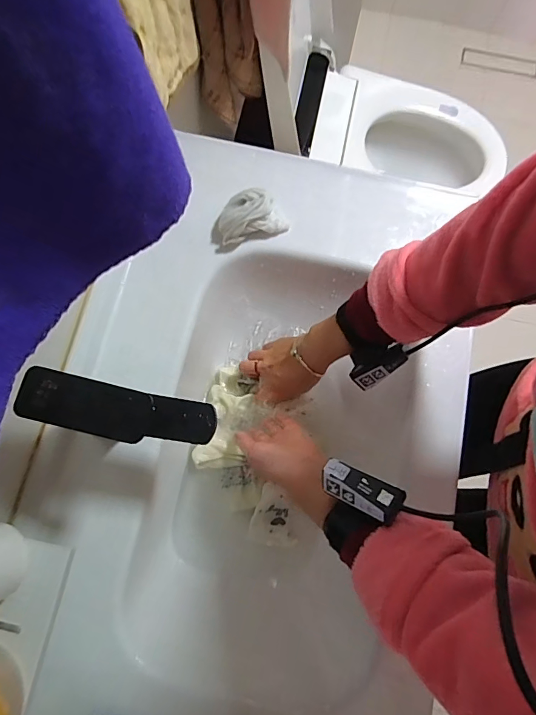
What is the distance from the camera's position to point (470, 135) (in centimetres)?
109.9

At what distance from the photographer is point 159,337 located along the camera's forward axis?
542mm

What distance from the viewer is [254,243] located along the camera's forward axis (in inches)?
22.00

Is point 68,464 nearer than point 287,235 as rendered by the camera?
Yes

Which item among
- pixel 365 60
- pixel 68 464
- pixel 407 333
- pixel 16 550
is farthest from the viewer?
pixel 365 60

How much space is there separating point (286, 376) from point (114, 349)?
21.9cm

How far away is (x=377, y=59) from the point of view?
182.0 cm

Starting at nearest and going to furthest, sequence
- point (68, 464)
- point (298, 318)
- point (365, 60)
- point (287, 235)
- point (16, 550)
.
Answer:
point (16, 550)
point (68, 464)
point (287, 235)
point (298, 318)
point (365, 60)

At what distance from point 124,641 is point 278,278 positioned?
0.471 metres

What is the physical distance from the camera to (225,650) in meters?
0.478

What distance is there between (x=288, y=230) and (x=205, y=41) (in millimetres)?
379

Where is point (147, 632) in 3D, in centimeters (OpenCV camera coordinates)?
(-13.6, 30.9, 47.4)

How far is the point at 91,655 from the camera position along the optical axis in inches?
17.33

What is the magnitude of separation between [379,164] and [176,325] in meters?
0.889

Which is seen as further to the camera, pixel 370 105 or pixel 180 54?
pixel 370 105

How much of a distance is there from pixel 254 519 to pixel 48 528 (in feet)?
0.826

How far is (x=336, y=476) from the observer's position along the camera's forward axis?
0.376 m

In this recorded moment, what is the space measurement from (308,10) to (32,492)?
3.612ft

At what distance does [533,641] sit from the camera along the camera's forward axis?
0.845ft

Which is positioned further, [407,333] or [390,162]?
[390,162]

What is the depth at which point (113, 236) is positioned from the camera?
0.582 ft

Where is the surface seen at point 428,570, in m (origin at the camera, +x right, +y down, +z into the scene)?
(0.124, 0.164, 0.324)

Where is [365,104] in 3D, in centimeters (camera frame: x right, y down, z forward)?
(26.2, -67.6, 112.5)
